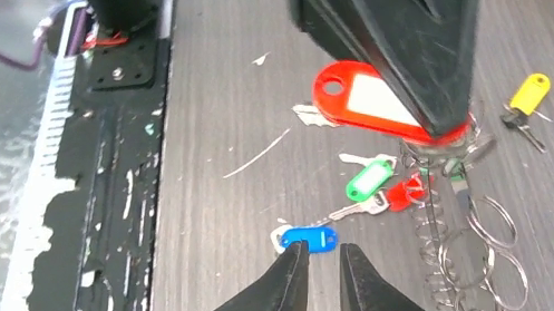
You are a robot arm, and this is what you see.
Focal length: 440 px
1. Could a small leftward step, from the camera's view, help line the gripper up with the red key tag @ x=408, y=191?
a) yes
b) no
b) no
2. To push the blue key @ x=321, y=239 toward the red key tag @ x=408, y=191, should I put my hand on the right or left side of the blue key @ x=321, y=239, as seen from the camera?
a) left
b) right
a) left
3. If you reflected this image in a mirror held along its bottom edge, would the reflection show the blue key @ x=321, y=239 to the left or right of the yellow key @ x=534, y=88?
a) right
b) left
b) left
4. If this image were split down the middle into two tiles, which tile would hold the yellow key @ x=534, y=88, right or left?
a) right
b) left
a) right
